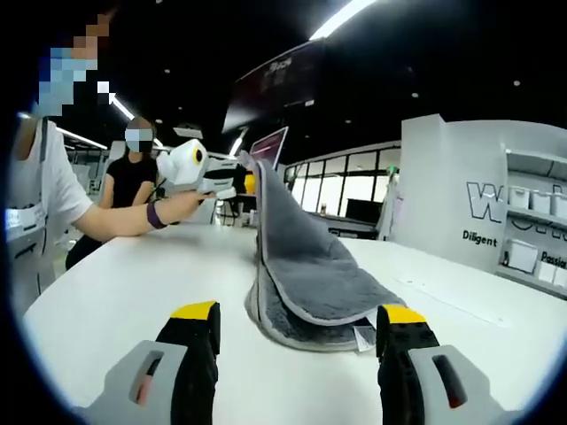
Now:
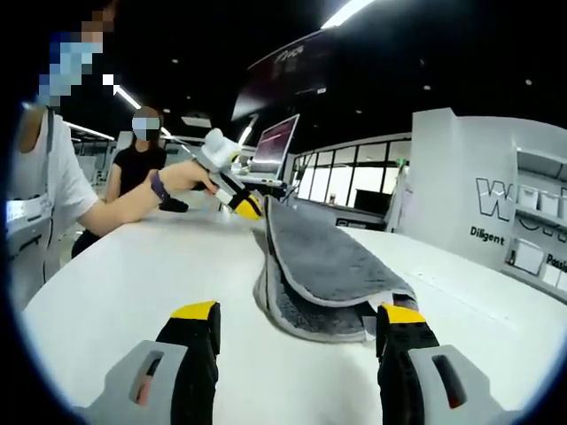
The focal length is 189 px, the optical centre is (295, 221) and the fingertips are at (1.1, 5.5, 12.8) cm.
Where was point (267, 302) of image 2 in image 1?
[259, 313]
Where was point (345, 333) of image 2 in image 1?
[335, 342]
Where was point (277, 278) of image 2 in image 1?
[268, 289]
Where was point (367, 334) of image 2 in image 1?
[358, 343]
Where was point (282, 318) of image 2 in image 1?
[272, 328]
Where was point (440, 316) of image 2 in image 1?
[435, 322]
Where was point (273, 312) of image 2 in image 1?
[264, 323]
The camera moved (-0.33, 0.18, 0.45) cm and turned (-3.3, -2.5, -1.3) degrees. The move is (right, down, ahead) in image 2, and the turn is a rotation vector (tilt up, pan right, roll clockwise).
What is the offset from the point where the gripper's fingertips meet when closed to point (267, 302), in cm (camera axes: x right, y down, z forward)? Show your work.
Same point in image 1: (259, 313)
Lens distortion: small
With the camera's turn undone = (259, 313) rotated by (3.3, 2.5, 1.3) degrees = (266, 299)
Shift in y = 299 - 302 = -3 px, too small to triangulate
Depth by eye: about 16.6 cm
Right of the camera: about -2.6 cm
Down from the camera: about 7.6 cm
Offset = (right, down, depth) - fingertips = (-2.6, 7.6, 16.6) - (1.1, 5.5, 12.8) = (-3.7, 2.1, 3.8) cm
Is that point where the fingertips would close? no
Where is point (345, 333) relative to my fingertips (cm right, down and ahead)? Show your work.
Same point in image 1: (335, 342)
Lens distortion: too large to triangulate
Depth by eye: about 13.4 cm
Right of the camera: about 4.2 cm
Down from the camera: about 9.3 cm
Offset = (right, down, depth) - fingertips = (4.2, 9.3, 13.4) - (1.1, 5.5, 12.8) = (3.1, 3.8, 0.6) cm
Is that point where the fingertips would close? no
